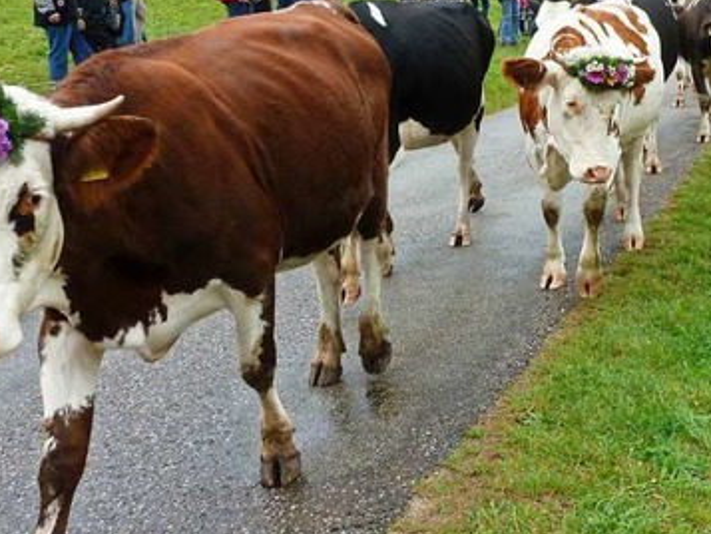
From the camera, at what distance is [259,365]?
4.79 m

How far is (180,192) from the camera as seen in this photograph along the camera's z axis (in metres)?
4.14

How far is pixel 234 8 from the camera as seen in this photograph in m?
14.7

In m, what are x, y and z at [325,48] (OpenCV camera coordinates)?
(-0.16, -1.22, 5.70)

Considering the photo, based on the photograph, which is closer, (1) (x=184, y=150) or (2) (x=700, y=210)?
(1) (x=184, y=150)

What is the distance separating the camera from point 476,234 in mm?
9053

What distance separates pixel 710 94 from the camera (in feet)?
42.5

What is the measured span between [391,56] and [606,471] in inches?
146

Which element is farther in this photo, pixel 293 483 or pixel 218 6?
pixel 218 6

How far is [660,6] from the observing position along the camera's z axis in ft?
34.3

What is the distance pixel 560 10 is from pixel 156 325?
598cm

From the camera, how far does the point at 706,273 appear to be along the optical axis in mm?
7814

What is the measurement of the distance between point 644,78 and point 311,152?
352 cm

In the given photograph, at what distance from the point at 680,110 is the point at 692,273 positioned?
303 inches

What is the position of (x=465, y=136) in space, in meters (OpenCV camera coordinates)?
(0.94, -1.12, 8.69)

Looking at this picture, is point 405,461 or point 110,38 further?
point 110,38

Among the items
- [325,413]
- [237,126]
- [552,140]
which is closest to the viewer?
[237,126]

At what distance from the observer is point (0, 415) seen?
612 centimetres

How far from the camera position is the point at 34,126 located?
3541 mm

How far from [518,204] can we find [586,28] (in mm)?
2306

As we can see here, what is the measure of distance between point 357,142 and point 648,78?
309cm

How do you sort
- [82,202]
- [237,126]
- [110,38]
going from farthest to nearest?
[110,38] → [237,126] → [82,202]

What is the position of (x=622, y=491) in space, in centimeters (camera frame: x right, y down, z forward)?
(127, 106, 476)
